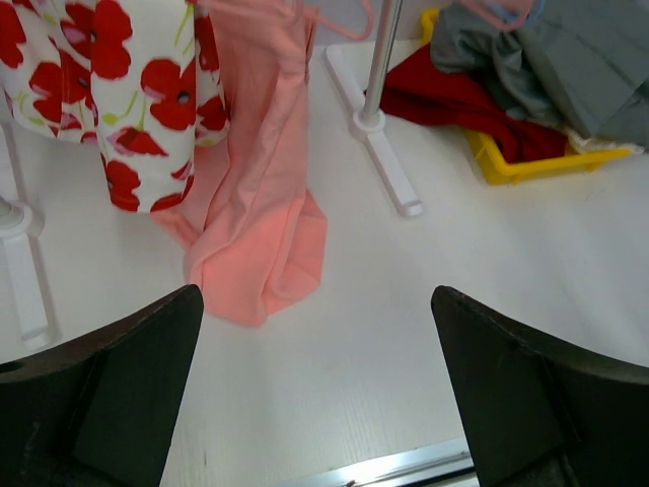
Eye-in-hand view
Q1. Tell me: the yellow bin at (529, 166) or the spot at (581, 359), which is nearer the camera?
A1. Closer: the spot at (581, 359)

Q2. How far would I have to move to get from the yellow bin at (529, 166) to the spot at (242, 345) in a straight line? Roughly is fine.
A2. Around 487 millimetres, point to point.

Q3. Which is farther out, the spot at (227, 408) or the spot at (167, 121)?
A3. The spot at (227, 408).

